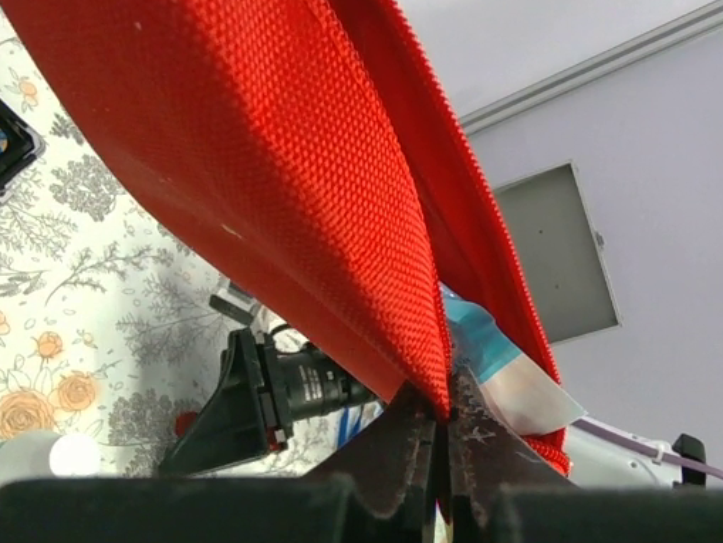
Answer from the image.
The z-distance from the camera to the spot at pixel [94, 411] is 488 mm.
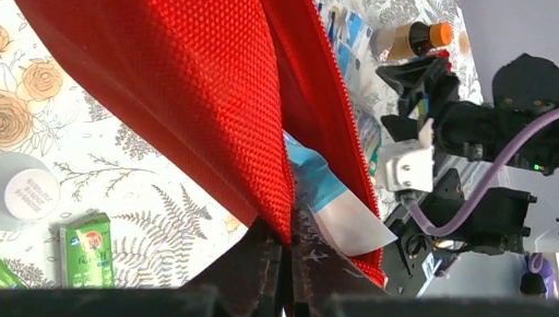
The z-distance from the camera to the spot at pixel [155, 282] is 410 mm.
